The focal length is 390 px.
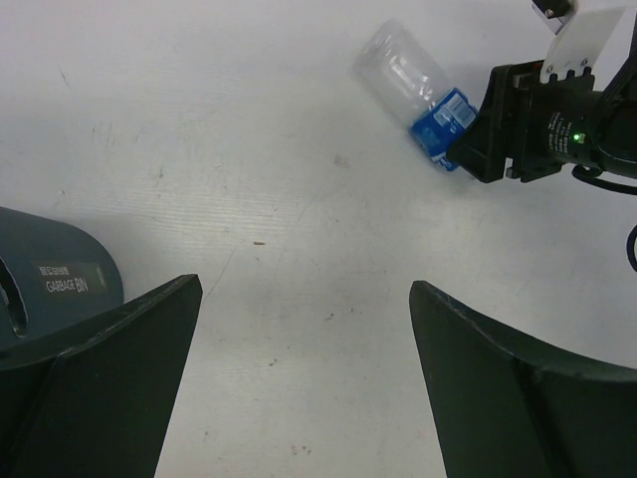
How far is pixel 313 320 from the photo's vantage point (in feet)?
1.43

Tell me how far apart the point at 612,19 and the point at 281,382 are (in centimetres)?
43.6

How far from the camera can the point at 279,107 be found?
429mm

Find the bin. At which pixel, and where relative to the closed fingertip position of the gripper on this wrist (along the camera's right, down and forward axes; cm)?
[55, 279], offset (-16.2, 0.6, 9.8)

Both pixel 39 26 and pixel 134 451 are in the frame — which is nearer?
pixel 134 451

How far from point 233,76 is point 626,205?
522 millimetres

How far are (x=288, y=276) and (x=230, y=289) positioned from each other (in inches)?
2.49

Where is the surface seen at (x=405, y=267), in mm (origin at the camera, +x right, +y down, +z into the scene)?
(103, 28, 454)

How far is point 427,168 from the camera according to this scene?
460 millimetres

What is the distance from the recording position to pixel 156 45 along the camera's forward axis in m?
0.41

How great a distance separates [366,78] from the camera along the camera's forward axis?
1.466 feet

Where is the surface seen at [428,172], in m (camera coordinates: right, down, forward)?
(0.132, -0.083, 0.460)

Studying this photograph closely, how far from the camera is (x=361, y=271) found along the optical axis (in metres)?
0.45

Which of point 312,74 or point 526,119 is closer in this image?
point 526,119

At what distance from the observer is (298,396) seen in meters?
0.43

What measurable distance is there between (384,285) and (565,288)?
0.24 m

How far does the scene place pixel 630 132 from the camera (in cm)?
25.6
